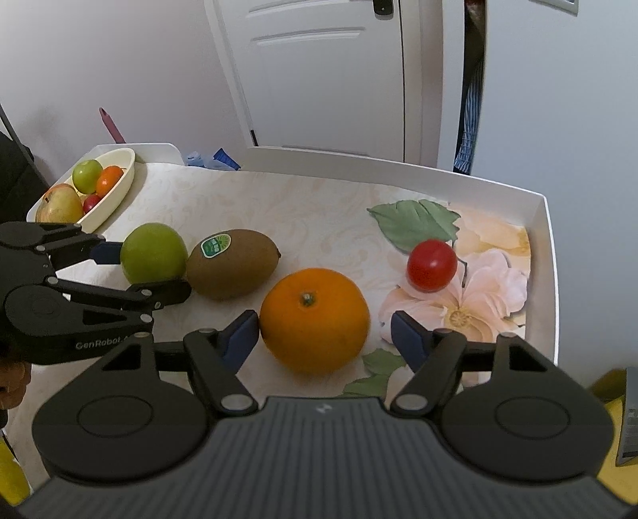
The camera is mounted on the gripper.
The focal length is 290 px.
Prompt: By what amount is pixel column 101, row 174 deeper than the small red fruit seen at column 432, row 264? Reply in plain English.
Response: The depth of pixel column 101, row 174 exceeds that of the small red fruit seen at column 432, row 264 by 138 mm.

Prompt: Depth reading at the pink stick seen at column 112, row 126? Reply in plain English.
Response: Measured from the camera, the pink stick seen at column 112, row 126 is 521 mm away.

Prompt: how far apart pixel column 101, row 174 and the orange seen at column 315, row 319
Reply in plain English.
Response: distance from pixel column 101, row 174 to the orange seen at column 315, row 319 is roughly 364 mm

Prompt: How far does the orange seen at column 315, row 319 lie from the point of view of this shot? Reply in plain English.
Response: The camera sees the orange seen at column 315, row 319 at a depth of 138 mm.

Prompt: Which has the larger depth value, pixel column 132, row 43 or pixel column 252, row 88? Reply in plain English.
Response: Of the two, pixel column 132, row 43 and pixel column 252, row 88, the farther is pixel column 252, row 88.

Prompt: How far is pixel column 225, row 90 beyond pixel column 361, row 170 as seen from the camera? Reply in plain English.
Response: Compared with pixel column 361, row 170, pixel column 225, row 90 is farther from the lens by 989 mm.

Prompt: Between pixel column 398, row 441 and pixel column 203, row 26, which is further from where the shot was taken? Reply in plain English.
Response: Depth comparison of pixel column 203, row 26 and pixel column 398, row 441: the farther is pixel column 203, row 26.

